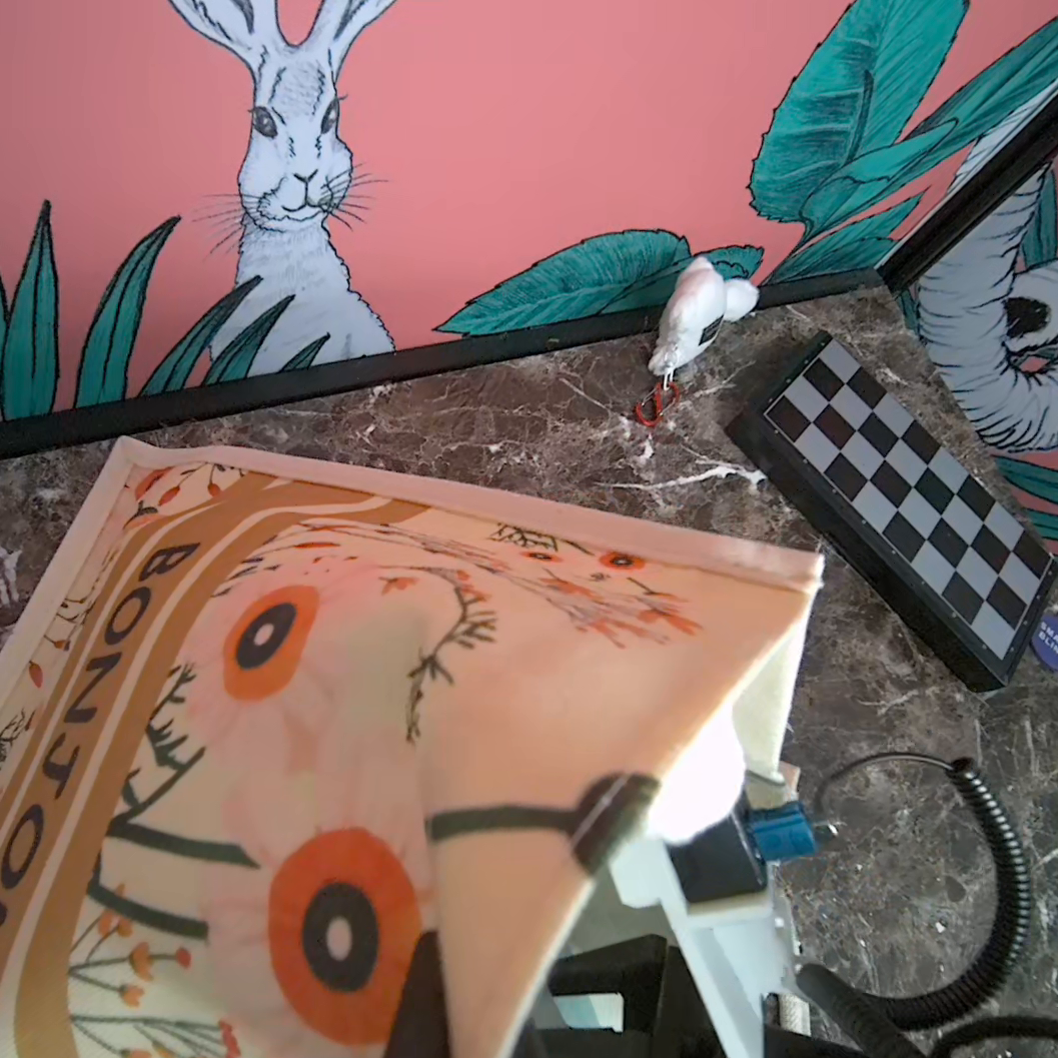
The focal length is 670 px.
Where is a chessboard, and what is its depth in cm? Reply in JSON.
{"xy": [915, 522], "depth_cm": 55.1}
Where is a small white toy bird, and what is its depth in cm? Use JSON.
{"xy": [709, 302], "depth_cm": 52.8}
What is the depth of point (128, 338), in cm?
42.3
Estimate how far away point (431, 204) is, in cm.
42.9
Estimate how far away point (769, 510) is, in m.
0.55
